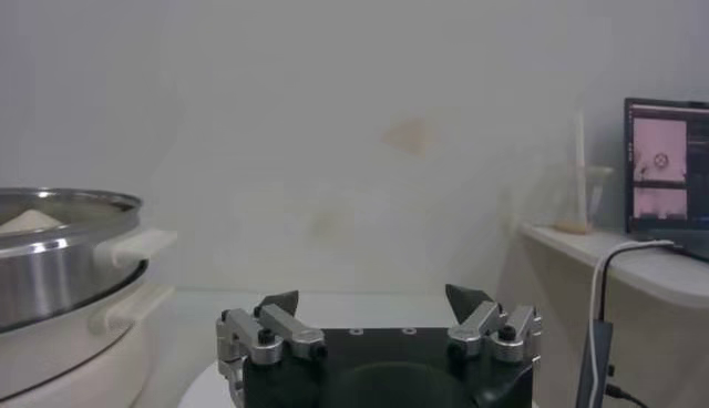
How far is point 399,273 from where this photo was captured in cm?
74.5

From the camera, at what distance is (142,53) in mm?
641

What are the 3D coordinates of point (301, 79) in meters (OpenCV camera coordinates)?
(-0.101, -0.240, 0.667)

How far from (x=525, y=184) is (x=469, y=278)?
0.733 ft

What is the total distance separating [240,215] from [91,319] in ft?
1.261

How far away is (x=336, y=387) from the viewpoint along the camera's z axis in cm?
12.7

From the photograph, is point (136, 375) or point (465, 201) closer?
point (136, 375)

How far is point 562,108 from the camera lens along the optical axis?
0.718 meters

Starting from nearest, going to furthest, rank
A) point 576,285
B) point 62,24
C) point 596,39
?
point 62,24 → point 596,39 → point 576,285

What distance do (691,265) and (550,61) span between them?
1.403 ft

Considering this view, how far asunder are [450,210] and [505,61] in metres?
0.302

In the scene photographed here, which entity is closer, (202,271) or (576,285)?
(202,271)

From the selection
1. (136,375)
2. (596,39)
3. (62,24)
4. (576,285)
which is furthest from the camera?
(576,285)

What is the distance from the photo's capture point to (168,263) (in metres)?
0.703

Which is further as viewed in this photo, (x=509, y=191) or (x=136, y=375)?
(x=509, y=191)

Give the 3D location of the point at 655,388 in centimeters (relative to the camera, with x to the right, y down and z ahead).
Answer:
(65.0, 38.7, 78.8)

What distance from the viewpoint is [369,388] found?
125mm

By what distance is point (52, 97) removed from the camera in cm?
64.1

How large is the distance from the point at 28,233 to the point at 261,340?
26.0cm

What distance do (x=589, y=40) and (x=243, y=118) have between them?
681mm

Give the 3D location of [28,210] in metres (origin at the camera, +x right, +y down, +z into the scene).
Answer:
(-0.425, -0.001, 0.467)

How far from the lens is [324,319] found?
62.5 cm

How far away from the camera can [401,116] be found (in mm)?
693
